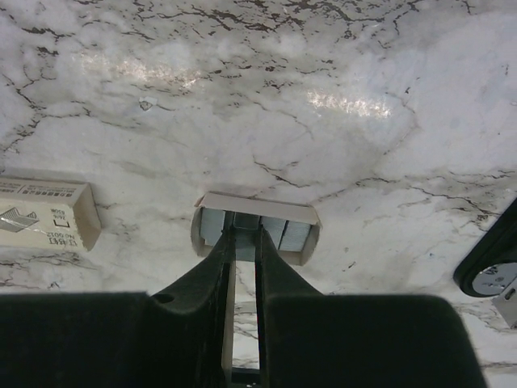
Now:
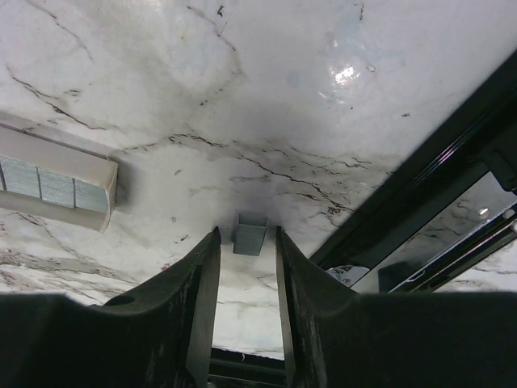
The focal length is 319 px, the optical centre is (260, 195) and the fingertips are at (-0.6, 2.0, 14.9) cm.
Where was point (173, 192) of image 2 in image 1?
[350, 226]
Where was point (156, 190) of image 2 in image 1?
[337, 226]
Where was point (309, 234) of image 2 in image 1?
[460, 242]
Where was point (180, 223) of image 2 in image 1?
[351, 252]
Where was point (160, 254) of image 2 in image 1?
[328, 283]
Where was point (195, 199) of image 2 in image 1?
[367, 228]
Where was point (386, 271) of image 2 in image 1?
out of view
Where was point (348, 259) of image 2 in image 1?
[501, 258]
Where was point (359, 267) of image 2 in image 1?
[512, 264]
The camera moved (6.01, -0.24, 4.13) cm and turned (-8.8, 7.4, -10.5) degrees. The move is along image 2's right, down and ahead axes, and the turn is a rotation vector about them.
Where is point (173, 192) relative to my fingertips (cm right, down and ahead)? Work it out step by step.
In image 1: (350, 226)
Lens distortion: small
Without the rotation = (350, 226) rotated by (8.8, -7.4, 10.5) degrees = (304, 189)
Parallax in x = 304 - 173 = 131 px
Pixels from centre = 304 - 260 = 44 px
Depth = (focal length * move right - pixels from centre * move ahead) / parallax = (319 * 6.01 - 44 * 4.13) / 131 = (1917.19 - 181.72) / 131 = 1735.47 / 131 = 13.2 cm
Right of the camera = (x - centre x) * depth / focal length = (173 - 260) * 13.2 / 319 = -3.6 cm
Down from the camera = (y - centre y) * depth / focal length = (192 - 195) * 13.2 / 319 = -0.1 cm
From the fingertips = (right, down, depth) - fingertips = (-3.6, -0.1, 13.2) - (-0.6, 2.0, 14.9) = (-3.0, -2.1, -1.7) cm
Would the fingertips close on that exact spot? no
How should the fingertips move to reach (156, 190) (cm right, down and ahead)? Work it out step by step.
In image 1: (337, 226)
Lens distortion: small
Without the rotation = (337, 226) rotated by (8.8, -7.4, 10.5) degrees = (292, 186)
Parallax in x = 292 - 156 = 136 px
Pixels from centre = 292 - 260 = 32 px
Depth = (focal length * move right - pixels from centre * move ahead) / parallax = (319 * 6.01 - 32 * 4.13) / 136 = (1917.19 - 132.16) / 136 = 1785.03 / 136 = 13.1 cm
Right of the camera = (x - centre x) * depth / focal length = (156 - 260) * 13.1 / 319 = -4.3 cm
Down from the camera = (y - centre y) * depth / focal length = (190 - 195) * 13.1 / 319 = -0.2 cm
From the fingertips = (right, down, depth) - fingertips = (-4.3, -0.2, 13.1) - (-0.6, 2.0, 14.9) = (-3.7, -2.2, -1.8) cm
Would the fingertips close on that exact spot? no
